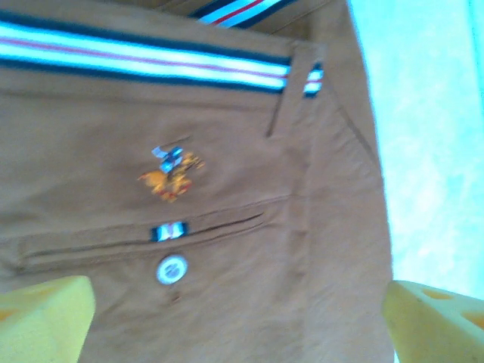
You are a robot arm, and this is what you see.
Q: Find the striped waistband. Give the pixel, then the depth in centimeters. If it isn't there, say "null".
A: <151, 63>, 13.2cm
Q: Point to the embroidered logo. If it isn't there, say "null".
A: <172, 175>
